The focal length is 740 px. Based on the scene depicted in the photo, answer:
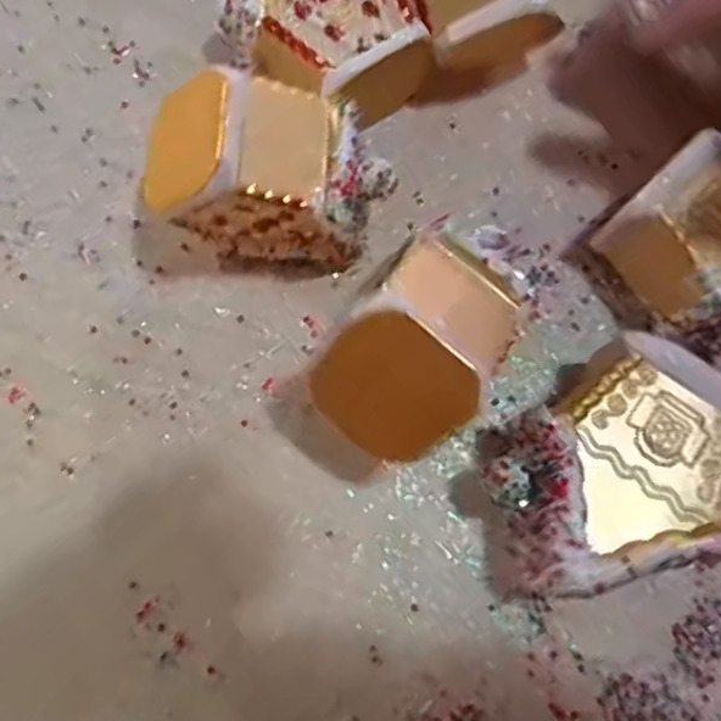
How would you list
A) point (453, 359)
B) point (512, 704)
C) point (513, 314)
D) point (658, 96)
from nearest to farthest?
point (453, 359) < point (513, 314) < point (512, 704) < point (658, 96)

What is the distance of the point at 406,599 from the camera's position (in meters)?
0.262

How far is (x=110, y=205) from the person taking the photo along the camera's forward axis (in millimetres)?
282

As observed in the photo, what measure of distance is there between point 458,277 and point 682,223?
0.275 ft

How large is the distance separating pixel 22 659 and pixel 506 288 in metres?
0.201

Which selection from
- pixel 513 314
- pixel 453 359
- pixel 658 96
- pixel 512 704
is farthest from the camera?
pixel 658 96

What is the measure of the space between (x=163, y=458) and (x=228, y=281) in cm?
7.2

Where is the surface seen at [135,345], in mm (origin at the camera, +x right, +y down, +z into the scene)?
(-86, -6, 271)

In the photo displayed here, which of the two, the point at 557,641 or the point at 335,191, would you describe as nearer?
the point at 335,191

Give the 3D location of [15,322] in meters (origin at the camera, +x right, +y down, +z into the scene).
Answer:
(-0.132, -0.015, 0.268)

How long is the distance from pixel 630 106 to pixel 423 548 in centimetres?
19.9

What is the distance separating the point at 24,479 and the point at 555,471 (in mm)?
180

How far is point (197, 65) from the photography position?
0.987 ft

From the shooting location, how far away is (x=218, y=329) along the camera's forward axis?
0.277 meters

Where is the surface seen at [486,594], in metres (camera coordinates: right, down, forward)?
(0.042, 0.080, 0.266)

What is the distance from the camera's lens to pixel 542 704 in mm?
260

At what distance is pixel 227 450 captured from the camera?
0.874ft

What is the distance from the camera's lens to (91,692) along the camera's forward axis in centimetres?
24.4

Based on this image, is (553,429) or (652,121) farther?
(652,121)

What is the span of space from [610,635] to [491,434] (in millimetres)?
76

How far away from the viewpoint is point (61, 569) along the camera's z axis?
0.820 feet

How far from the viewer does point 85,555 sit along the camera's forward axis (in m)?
0.251

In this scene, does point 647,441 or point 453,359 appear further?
point 647,441
